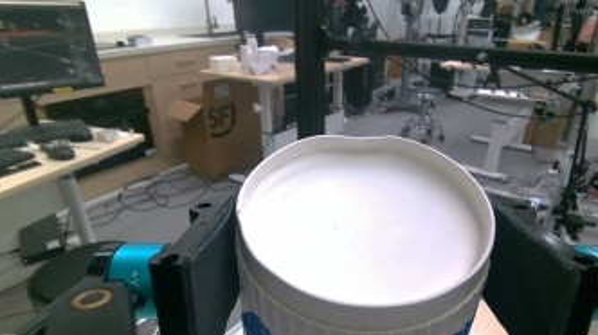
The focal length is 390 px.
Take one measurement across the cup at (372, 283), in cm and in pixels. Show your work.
Physical size ≈ 5.2 cm
Endpoints: (240, 283), (485, 283)
Apparent size = 485 − 240 = 245 px
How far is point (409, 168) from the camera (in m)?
0.103
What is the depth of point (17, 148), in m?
1.373
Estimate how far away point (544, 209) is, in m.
2.163
